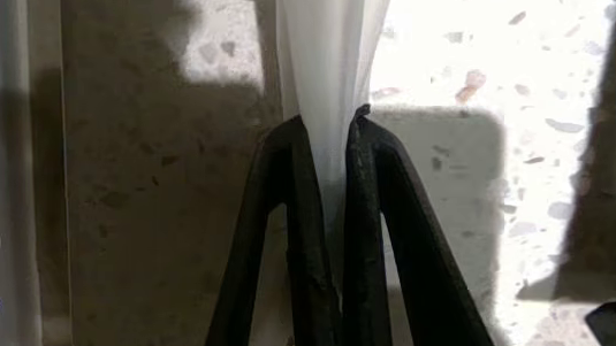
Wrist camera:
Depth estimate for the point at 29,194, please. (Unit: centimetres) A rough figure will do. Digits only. 38
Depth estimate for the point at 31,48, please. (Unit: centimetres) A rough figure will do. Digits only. 36
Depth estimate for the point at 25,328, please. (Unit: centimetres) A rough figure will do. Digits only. 40
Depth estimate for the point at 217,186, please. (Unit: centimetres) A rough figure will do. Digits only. 14
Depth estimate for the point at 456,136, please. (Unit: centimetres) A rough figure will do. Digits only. 14
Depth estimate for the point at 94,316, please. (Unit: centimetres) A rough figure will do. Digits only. 14
